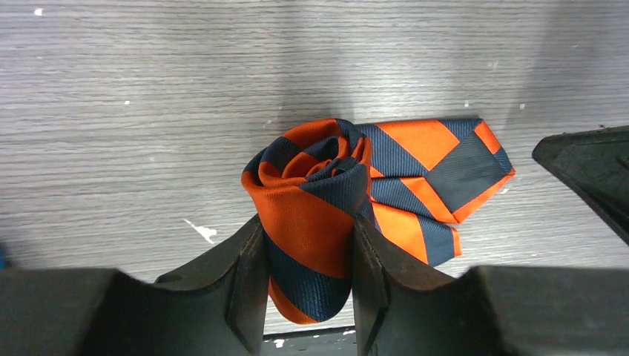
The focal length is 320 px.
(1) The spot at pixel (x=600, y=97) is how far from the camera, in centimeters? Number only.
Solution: 18.4
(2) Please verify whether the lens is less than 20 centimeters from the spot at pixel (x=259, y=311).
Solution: yes
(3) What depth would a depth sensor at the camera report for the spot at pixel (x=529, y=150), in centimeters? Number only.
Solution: 19.5
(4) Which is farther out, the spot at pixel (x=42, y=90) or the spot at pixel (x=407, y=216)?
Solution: spot at pixel (x=407, y=216)
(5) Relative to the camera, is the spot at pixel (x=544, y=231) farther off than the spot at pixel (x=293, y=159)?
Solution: yes
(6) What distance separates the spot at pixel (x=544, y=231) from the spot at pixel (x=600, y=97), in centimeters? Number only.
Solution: 9.6
